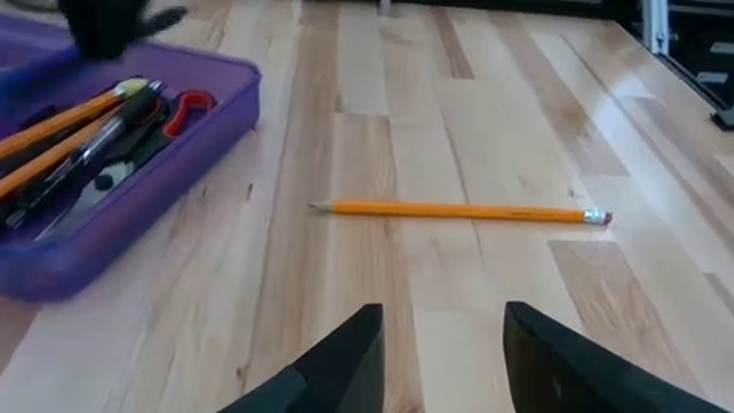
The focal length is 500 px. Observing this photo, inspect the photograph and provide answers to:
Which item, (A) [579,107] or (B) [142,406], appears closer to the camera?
(B) [142,406]

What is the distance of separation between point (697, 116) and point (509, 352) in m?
0.461

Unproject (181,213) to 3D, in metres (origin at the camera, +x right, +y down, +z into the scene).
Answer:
(-0.107, 0.004, 0.297)

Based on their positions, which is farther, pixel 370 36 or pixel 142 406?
pixel 370 36

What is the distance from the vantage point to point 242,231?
0.288 metres

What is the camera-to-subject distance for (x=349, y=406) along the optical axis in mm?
64

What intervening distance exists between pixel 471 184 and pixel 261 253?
148 mm

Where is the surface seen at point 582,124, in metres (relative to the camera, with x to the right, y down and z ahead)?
(0.184, -0.070, 0.418)

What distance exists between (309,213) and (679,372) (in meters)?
0.215

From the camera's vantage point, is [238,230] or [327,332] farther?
[238,230]

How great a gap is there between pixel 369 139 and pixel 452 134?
2.62 inches

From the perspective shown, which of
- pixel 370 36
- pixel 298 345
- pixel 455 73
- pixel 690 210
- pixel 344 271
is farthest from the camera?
pixel 370 36

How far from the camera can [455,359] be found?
0.226m

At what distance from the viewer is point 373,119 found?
1.311 feet

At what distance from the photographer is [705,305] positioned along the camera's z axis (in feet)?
0.852

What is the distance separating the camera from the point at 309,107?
0.408 meters

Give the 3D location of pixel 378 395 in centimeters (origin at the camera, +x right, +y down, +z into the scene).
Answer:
(0.2, 3.4, 8.8)

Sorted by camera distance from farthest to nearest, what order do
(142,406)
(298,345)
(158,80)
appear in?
(158,80), (298,345), (142,406)

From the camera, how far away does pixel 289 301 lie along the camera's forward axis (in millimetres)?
249

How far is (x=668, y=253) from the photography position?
11.50 inches

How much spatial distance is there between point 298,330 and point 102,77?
26.8 centimetres

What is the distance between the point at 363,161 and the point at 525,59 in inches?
10.51

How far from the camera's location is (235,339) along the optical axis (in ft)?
0.752
